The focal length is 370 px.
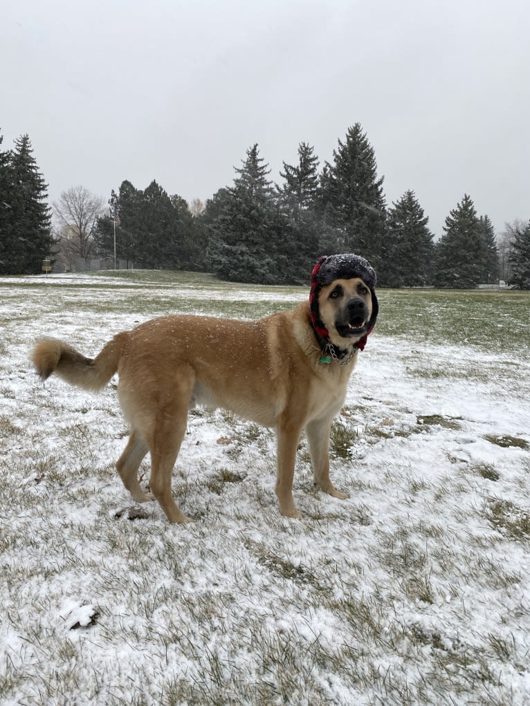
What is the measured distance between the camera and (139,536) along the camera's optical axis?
8.16ft

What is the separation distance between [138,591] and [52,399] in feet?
12.1

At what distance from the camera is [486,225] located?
78250 mm

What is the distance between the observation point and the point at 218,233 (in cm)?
4656

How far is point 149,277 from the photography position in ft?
136

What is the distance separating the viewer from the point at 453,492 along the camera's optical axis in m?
3.03

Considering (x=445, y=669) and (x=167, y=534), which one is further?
(x=167, y=534)

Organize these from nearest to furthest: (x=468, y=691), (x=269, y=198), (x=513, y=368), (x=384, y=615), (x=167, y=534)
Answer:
1. (x=468, y=691)
2. (x=384, y=615)
3. (x=167, y=534)
4. (x=513, y=368)
5. (x=269, y=198)

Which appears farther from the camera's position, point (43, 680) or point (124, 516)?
point (124, 516)

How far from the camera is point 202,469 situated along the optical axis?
136 inches

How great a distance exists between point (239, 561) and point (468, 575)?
1.35m

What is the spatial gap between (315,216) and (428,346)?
1730 inches

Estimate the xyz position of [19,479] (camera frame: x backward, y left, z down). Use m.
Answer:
(-3.03, 2.03, 1.05)

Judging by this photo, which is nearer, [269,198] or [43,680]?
[43,680]

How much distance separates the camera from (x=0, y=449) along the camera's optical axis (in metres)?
3.50

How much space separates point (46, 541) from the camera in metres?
2.36

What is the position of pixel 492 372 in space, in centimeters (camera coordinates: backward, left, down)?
(-715, -446, 38)

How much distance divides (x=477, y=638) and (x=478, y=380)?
18.5 feet

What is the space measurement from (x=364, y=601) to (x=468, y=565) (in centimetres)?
74

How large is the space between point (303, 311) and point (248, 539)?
6.06 feet

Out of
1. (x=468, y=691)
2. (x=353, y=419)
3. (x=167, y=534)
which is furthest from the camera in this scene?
(x=353, y=419)

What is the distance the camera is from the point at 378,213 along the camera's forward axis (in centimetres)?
4778

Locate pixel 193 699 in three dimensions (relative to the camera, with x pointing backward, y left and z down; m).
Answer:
(-1.49, 0.29, 1.41)
